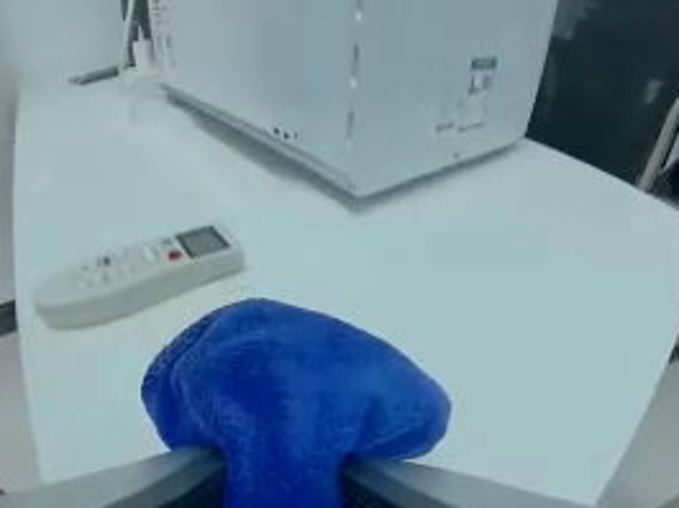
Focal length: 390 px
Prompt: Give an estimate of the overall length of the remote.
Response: 12.7 cm

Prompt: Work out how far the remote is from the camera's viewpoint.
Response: 22.1 cm

